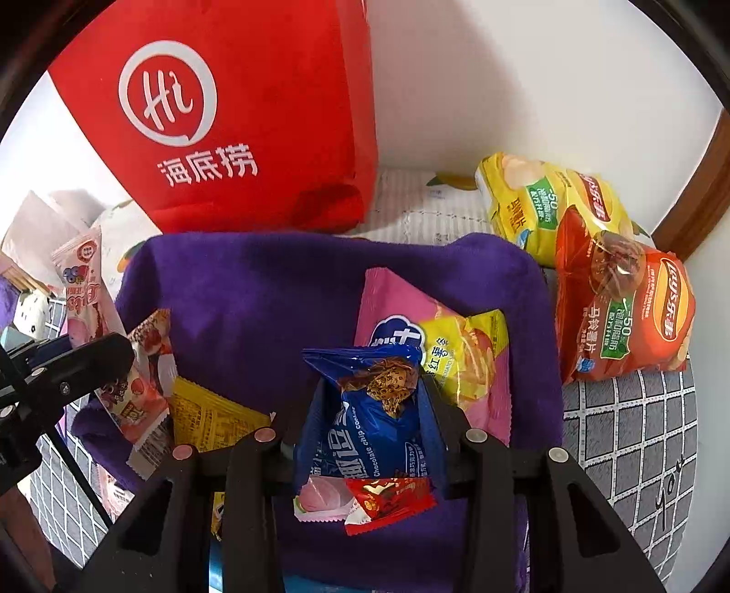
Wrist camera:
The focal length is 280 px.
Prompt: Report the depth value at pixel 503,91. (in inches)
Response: 7.0 in.

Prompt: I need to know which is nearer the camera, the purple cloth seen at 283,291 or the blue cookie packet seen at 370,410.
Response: The blue cookie packet.

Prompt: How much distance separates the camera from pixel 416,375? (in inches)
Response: 4.5 in.

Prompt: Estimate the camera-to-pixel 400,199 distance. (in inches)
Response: 9.8 in.

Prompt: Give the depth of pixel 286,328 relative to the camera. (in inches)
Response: 7.4 in.

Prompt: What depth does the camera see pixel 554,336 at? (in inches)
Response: 5.6 in.

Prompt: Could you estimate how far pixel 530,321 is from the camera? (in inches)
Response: 5.9 in.

